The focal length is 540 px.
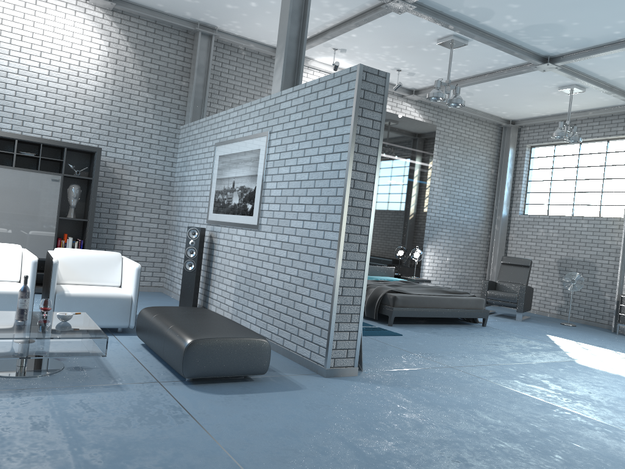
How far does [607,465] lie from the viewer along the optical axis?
3076mm

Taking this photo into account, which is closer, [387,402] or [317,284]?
[387,402]

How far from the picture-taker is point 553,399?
4404mm

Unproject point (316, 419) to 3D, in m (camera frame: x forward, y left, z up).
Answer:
(3.29, -0.02, -1.13)

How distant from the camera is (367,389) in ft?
13.4

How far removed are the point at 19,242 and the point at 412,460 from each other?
563 centimetres

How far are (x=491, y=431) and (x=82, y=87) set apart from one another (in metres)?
6.66

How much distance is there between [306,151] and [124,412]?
2711 mm

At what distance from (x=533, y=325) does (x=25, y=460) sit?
830cm

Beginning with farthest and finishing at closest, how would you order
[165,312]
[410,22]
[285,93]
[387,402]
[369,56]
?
[369,56], [410,22], [285,93], [165,312], [387,402]

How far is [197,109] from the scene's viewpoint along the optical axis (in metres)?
8.01

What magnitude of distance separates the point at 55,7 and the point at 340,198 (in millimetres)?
5315

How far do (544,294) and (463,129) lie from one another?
3.71m

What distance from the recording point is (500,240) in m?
11.5

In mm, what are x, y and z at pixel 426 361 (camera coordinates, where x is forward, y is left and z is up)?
(5316, -1124, -1244)

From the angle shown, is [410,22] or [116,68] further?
[116,68]

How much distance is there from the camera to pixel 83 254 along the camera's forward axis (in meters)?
5.41

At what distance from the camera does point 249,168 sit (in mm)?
5832

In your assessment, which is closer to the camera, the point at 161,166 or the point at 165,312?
the point at 165,312

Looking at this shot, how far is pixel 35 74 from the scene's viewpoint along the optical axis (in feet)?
23.2

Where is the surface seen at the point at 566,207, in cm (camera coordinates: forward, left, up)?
(1083, -508, 53)

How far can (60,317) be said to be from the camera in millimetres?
3833

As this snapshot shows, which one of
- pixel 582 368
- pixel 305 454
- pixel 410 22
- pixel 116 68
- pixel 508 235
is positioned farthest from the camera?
pixel 508 235
